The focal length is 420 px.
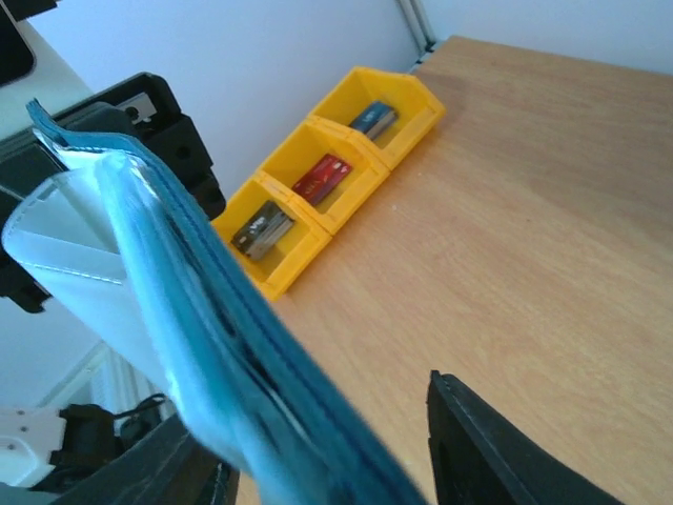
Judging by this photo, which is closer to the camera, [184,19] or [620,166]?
[620,166]

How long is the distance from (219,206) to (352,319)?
0.332m

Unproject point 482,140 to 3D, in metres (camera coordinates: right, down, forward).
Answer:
(0.199, -0.146, 0.552)

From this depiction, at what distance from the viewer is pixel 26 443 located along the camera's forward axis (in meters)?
0.404

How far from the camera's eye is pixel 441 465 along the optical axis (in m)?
0.084

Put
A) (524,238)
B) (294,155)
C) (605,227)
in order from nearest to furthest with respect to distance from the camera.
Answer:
(605,227), (524,238), (294,155)

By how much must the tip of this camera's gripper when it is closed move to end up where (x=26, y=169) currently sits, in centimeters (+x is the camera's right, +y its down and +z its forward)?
(-10.0, -6.0, 3.8)

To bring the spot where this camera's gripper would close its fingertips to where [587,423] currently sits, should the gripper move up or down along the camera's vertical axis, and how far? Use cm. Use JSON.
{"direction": "down", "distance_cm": 10.8}

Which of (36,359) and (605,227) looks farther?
(36,359)

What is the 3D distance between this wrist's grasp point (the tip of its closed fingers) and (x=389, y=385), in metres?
0.365

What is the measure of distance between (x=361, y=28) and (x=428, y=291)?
0.493 meters

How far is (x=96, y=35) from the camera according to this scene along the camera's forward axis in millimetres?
535

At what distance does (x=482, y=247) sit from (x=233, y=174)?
17.69 inches

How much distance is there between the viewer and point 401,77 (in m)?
0.591

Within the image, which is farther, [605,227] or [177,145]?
[605,227]

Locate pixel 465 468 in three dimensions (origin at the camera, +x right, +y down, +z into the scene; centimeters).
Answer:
(2.3, 3.8, 7.0)

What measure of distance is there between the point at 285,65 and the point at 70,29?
0.301m

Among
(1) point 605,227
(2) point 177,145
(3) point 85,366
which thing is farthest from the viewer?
(3) point 85,366

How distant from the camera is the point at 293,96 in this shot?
711 millimetres

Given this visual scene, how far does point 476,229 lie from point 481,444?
0.449m

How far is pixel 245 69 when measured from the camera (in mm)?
650

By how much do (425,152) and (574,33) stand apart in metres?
0.231

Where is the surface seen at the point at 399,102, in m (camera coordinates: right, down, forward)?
(0.102, -0.228, 0.640)

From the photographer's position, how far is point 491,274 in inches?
17.52

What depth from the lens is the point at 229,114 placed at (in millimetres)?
673

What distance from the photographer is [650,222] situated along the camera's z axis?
39.0 cm

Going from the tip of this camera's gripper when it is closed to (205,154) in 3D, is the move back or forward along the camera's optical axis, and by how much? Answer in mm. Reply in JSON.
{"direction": "forward", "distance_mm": 102}
